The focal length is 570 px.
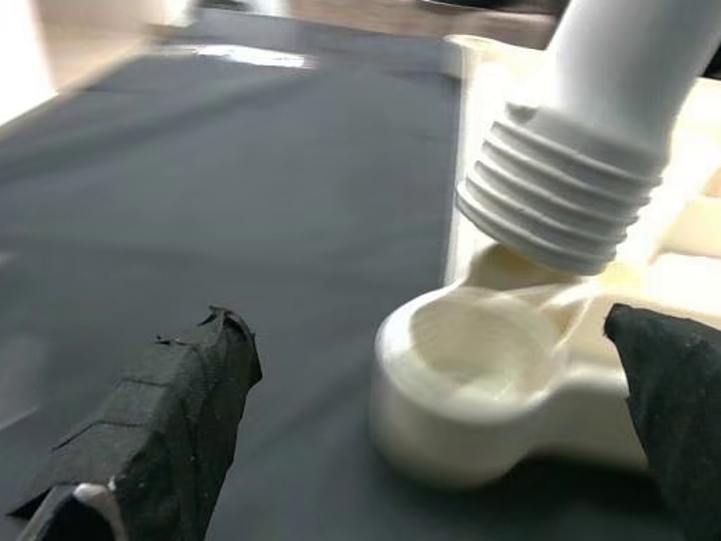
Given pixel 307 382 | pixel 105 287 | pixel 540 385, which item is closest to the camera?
pixel 540 385

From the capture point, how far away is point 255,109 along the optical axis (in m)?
0.416

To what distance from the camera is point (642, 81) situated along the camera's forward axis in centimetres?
13.6

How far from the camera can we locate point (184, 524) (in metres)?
0.074

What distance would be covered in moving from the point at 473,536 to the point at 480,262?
84mm

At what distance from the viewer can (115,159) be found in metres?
0.328

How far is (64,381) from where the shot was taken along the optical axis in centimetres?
19.1

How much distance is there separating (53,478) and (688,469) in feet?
0.261

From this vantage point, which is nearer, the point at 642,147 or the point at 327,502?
the point at 642,147

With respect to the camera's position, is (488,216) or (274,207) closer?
(488,216)

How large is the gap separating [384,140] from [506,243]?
26.8 centimetres

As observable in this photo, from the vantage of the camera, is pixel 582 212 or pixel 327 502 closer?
pixel 582 212

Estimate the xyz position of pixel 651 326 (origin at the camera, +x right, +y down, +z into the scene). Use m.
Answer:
(0.049, 0.009, 0.092)

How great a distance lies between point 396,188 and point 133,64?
11.13 inches

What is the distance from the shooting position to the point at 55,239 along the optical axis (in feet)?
0.847

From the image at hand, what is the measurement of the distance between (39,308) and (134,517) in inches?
7.18

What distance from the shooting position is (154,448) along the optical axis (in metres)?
0.067

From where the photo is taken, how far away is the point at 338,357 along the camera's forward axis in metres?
0.210

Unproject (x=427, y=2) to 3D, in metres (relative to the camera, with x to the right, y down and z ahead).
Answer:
(0.121, -0.483, 1.018)

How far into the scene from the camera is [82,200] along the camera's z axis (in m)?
0.288

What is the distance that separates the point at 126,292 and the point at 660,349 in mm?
201

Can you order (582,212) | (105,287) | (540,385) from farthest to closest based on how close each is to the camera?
1. (105,287)
2. (540,385)
3. (582,212)

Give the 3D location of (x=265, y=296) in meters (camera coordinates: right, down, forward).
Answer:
(-0.039, 0.011, 0.238)
